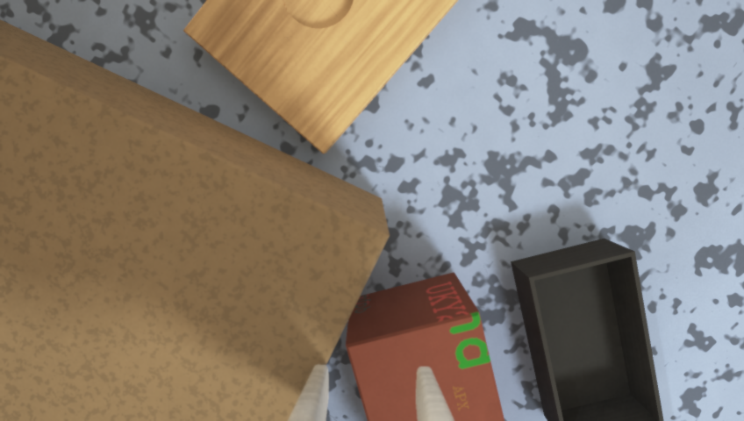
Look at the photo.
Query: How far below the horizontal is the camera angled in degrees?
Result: ~81°
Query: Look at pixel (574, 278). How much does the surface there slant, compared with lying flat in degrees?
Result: ~0°
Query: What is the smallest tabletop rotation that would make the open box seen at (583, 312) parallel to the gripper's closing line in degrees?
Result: ~75°
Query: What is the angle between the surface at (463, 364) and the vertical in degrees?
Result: ~90°
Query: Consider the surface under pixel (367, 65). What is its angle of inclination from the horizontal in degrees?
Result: ~0°
